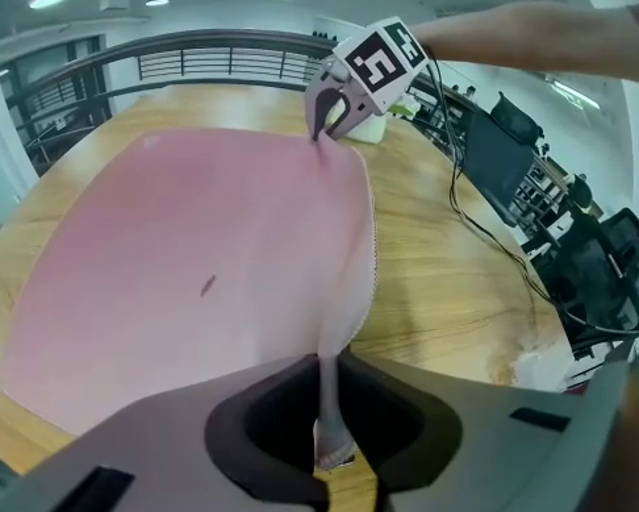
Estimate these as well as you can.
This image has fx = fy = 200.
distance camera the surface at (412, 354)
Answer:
Its depth is about 17.2 centimeters.
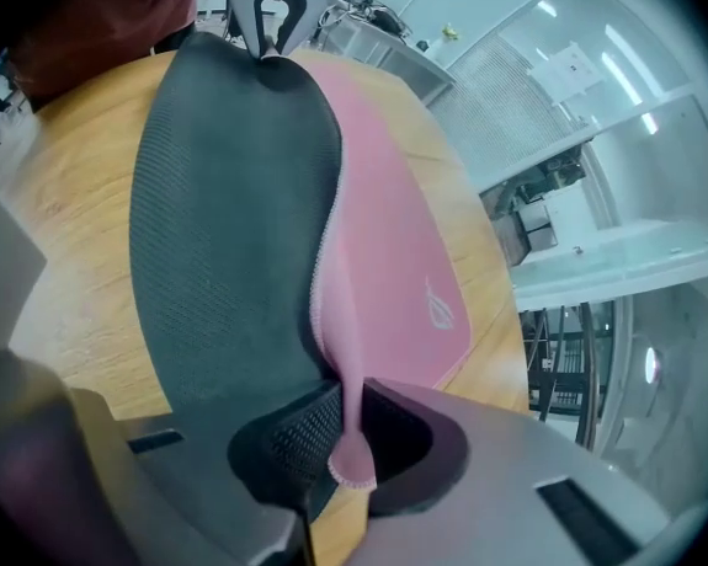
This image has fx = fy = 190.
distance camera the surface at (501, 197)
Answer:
Its depth is about 322.3 centimeters.
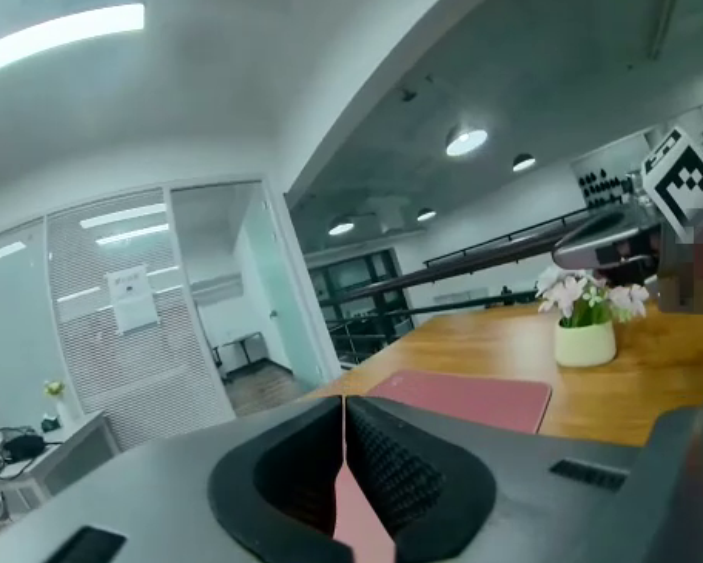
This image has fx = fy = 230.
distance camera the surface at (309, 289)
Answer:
Its depth is about 233.6 centimeters.
